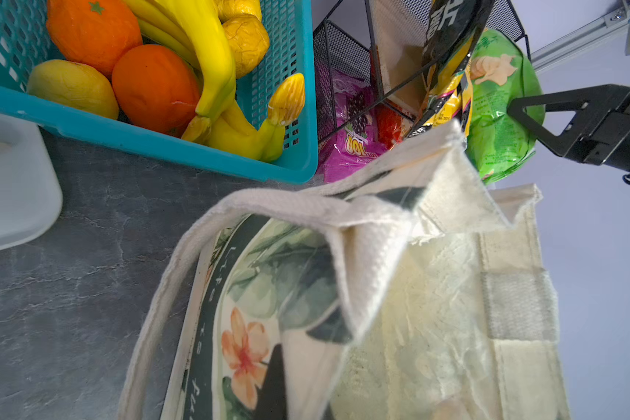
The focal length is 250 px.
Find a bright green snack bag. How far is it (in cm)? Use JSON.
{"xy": [501, 74], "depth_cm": 29.3}
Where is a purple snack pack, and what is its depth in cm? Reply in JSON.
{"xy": [352, 148], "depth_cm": 36.0}
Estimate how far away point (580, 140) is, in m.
0.275
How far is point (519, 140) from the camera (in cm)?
29.0
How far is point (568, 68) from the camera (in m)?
0.576
